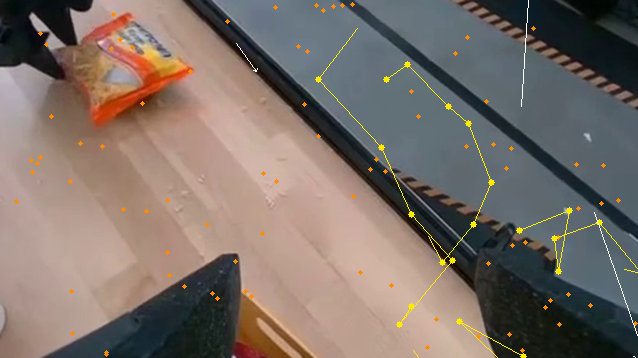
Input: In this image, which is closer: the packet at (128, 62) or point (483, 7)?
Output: The packet at (128, 62) is closer to the camera.
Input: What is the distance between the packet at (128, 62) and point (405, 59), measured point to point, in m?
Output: Somewhere around 1.68 m.
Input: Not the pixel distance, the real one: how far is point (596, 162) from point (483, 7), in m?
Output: Around 1.00 m.
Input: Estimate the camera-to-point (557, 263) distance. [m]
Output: Depth: 1.52 m.
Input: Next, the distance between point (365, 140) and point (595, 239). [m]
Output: Around 0.89 m.
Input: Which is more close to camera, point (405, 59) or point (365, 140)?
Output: That would be point (365, 140).
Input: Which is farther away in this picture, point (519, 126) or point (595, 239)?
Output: Point (519, 126) is farther.
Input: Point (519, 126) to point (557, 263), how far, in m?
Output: About 0.62 m, straight-line.
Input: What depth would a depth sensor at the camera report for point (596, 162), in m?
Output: Approximately 1.83 m.
